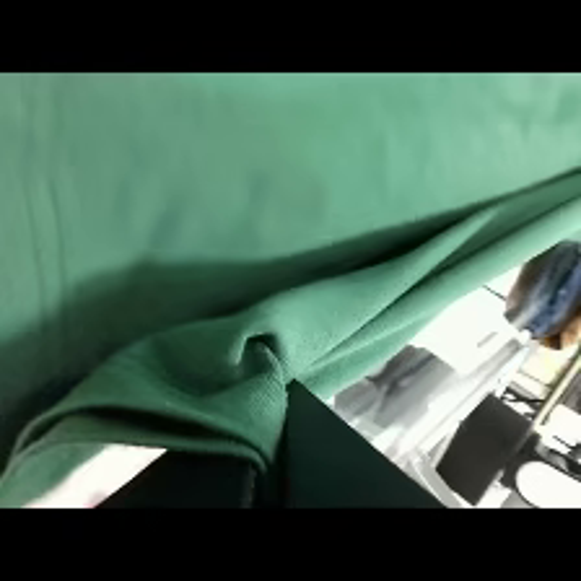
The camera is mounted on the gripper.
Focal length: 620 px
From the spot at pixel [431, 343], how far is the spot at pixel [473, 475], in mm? about 267 millimeters
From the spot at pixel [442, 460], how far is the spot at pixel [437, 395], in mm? about 196 millimeters
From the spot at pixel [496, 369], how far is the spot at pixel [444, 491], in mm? about 253 millimeters
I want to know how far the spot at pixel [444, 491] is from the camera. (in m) about 0.672 meters
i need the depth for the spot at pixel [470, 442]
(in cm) about 79.7 centimeters
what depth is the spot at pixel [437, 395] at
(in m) about 0.682 meters
